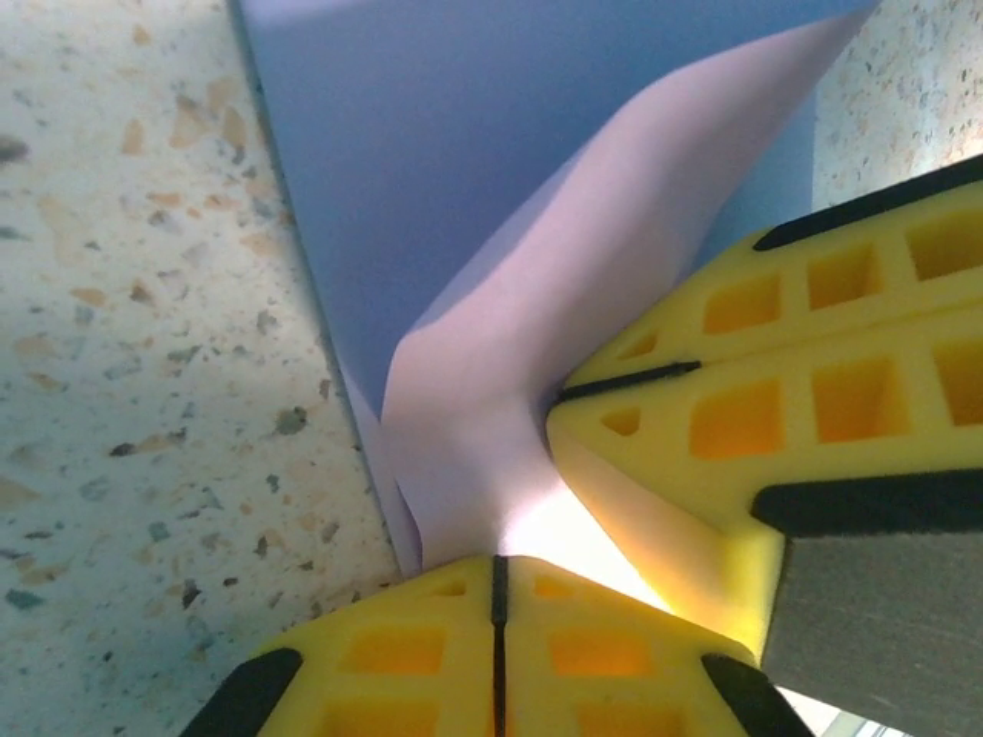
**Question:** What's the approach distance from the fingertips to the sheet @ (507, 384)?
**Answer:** 0.3 in.

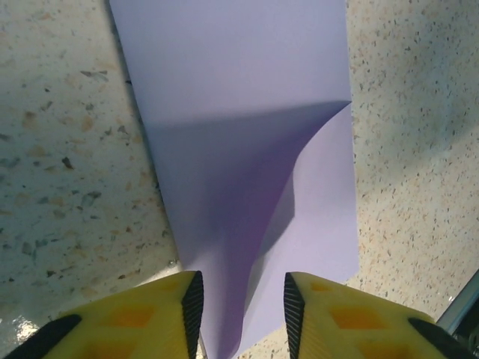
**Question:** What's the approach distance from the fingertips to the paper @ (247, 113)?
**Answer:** 1.6 in.

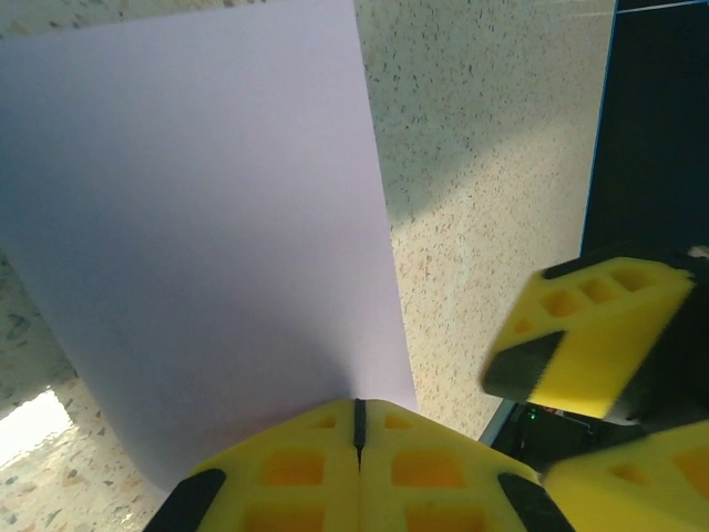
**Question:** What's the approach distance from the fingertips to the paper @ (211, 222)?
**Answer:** 1.1 in.

